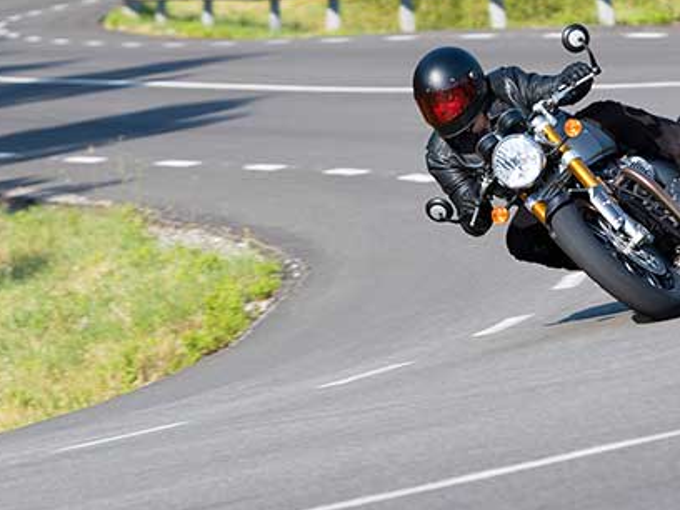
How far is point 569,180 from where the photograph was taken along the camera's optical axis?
18.9m

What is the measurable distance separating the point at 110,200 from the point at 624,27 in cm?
1438

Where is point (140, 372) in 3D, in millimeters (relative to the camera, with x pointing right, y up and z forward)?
(-1288, -760, 26472)

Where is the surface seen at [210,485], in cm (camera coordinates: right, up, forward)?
(-47, -83, 1478)

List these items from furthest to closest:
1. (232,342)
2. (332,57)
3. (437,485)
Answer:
1. (332,57)
2. (232,342)
3. (437,485)

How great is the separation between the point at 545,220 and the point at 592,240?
0.87ft

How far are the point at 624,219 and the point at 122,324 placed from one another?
10498mm

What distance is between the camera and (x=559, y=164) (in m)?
19.0

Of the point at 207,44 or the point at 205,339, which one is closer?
the point at 205,339

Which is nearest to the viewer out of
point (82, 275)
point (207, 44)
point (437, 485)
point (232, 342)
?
point (437, 485)

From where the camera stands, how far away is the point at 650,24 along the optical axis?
167 feet

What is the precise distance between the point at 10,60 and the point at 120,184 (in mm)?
26027

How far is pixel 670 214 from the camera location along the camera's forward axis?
1883cm

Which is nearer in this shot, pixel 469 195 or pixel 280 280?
pixel 469 195

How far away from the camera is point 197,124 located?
46492 millimetres

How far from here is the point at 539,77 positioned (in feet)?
64.4

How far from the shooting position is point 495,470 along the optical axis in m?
13.5

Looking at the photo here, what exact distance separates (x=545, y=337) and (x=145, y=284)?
10.3m

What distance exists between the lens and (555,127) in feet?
62.4

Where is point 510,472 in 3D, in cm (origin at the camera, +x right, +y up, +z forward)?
(56, -71, 1334)

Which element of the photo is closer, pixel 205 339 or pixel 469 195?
pixel 469 195

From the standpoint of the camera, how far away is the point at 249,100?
49261 millimetres

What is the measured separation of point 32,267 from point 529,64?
1282cm
